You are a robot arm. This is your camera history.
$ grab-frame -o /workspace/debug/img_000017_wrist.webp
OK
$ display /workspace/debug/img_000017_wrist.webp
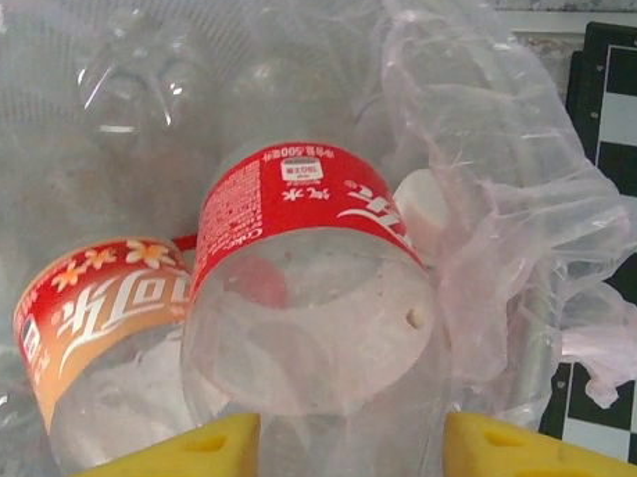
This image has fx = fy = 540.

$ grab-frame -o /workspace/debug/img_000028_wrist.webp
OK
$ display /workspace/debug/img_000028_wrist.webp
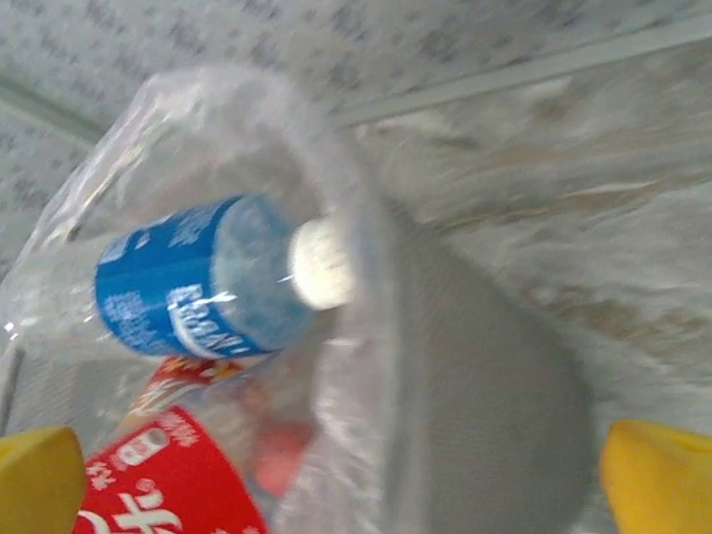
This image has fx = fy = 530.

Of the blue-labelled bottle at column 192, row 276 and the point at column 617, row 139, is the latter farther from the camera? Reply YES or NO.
YES
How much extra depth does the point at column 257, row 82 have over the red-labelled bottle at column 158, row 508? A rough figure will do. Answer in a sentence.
That's about 2 inches.
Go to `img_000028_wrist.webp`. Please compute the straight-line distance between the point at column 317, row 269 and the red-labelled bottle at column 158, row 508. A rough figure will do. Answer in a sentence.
It's about 3 inches.
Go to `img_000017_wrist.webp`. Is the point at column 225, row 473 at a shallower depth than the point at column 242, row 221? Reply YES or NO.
YES
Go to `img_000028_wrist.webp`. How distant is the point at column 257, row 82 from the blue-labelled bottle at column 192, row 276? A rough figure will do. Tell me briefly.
About 3 inches.
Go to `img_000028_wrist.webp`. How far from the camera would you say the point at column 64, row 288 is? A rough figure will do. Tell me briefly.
Approximately 9 inches.
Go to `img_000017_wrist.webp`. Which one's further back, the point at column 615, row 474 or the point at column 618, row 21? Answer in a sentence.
That would be the point at column 618, row 21.
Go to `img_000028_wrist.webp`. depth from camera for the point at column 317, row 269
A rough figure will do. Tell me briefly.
7 inches.
